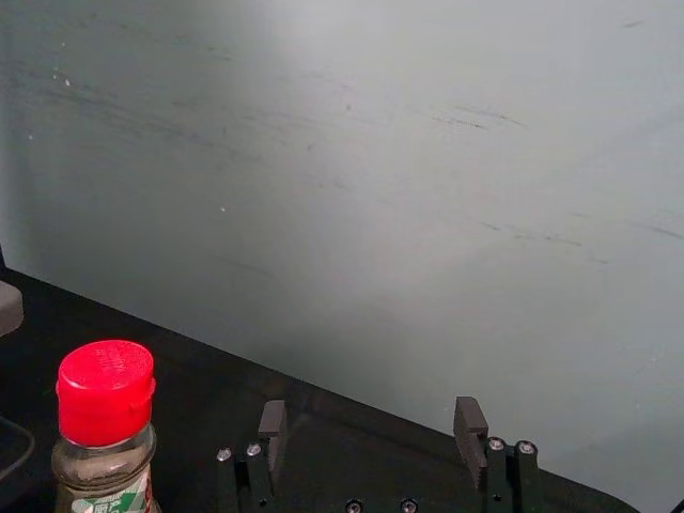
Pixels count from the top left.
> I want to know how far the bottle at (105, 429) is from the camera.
About 0.136 m
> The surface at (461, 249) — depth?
About 0.624 m
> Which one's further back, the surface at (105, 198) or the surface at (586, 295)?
The surface at (105, 198)
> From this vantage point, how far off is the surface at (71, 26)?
About 0.682 m
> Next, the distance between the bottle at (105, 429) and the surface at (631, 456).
About 0.778 m
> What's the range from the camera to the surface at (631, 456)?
About 0.649 m
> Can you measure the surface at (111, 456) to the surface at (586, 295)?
About 0.621 m
